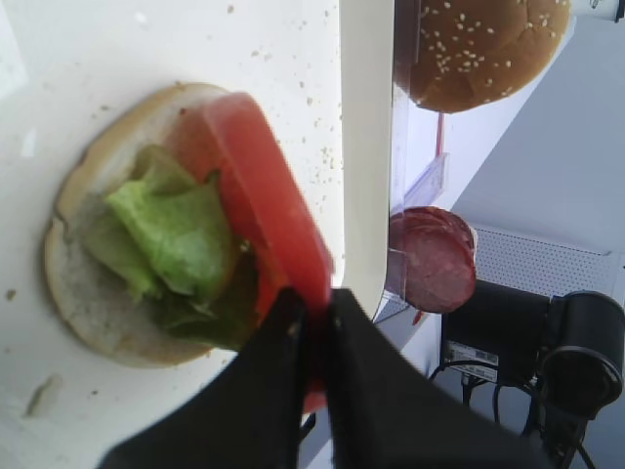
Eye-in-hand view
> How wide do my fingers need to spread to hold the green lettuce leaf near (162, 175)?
0.6 inches.
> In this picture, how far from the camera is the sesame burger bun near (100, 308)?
5.0 inches.
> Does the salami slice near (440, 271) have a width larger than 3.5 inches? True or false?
False.
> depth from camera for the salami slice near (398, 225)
11.1 inches.
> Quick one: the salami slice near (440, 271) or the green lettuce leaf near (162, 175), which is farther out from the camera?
The salami slice.
